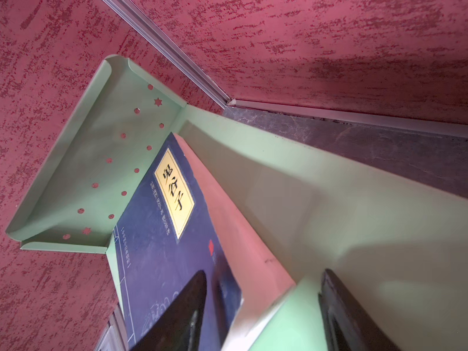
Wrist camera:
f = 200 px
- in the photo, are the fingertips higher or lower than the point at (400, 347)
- higher
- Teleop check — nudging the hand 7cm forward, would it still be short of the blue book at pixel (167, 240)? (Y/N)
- N
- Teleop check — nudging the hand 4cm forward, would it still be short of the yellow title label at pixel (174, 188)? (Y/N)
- Y
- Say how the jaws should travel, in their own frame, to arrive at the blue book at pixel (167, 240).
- 7.5cm left; 2.7cm down; 5.3cm forward
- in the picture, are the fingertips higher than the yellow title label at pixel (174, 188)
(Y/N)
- N
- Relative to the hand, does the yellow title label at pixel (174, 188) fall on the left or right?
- left
